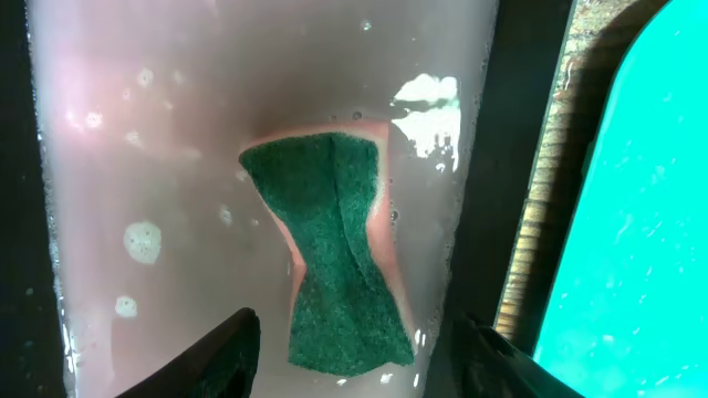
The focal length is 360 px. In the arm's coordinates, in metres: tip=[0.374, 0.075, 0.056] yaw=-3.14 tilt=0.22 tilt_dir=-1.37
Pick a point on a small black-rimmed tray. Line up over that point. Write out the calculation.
Small black-rimmed tray: at (514, 166)
Where the gripper would land: (354, 284)
Error right in the picture ≈ 0.048 m
Error up in the picture ≈ 0.040 m
Picture right, in the arm's axes = (cos(yaw), sin(yaw)) = (cos(-3.14), sin(-3.14)) = (-1.000, -0.002)
Picture up, in the arm's axes = (-sin(yaw), cos(yaw)) = (0.002, -1.000)
Move = error right × picture right + error up × picture up = 0.048 × (-1.000, -0.002) + 0.040 × (0.002, -1.000) = (-0.048, -0.040) m
Target = tip + move = (0.374, 0.075) + (-0.048, -0.040) = (0.326, 0.035) m
Distance to move = √((-0.048)² + (-0.040)²) = 0.062 m
Lined up to begin with (within 0.02 m)? 0.062 ≥ 0.02, so no
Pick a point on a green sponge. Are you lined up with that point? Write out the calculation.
Green sponge: at (331, 231)
Where the gripper would land: (354, 284)
Error right in the picture ≈ -0.008 m
Error up in the picture ≈ 0.019 m
Picture right, in the arm's axes = (cos(yaw), sin(yaw)) = (cos(-3.14), sin(-3.14)) = (-1.000, -0.002)
Picture up, in the arm's axes = (-sin(yaw), cos(yaw)) = (0.002, -1.000)
Move = error right × picture right + error up × picture up = -0.008 × (-1.000, -0.002) + 0.019 × (0.002, -1.000) = (0.008, -0.019) m
Target = tip + move = (0.374, 0.075) + (0.008, -0.019) = (0.382, 0.056) m
Distance to move = √(0.008² + (-0.019)²) = 0.021 m
Lined up (within 0.02 m)? 0.021 ≥ 0.02, so no
